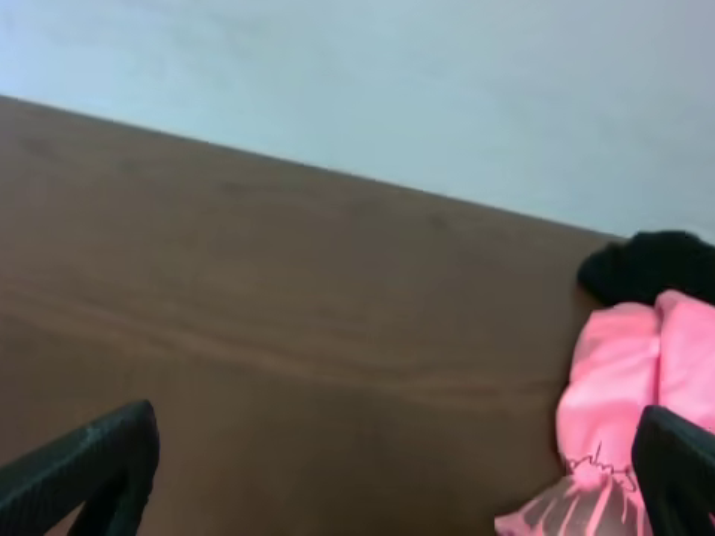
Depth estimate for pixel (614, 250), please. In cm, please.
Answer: About 49.6 centimetres from the camera.
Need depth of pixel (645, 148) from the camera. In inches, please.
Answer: I'd estimate 22.2 inches.
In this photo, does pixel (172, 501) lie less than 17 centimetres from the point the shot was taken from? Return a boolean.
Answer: false
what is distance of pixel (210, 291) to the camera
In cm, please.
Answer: Roughly 37.6 centimetres.
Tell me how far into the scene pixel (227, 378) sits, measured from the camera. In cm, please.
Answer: The depth is 30.9 centimetres.
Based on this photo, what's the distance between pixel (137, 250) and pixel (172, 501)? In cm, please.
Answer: Estimated: 22.0 centimetres.
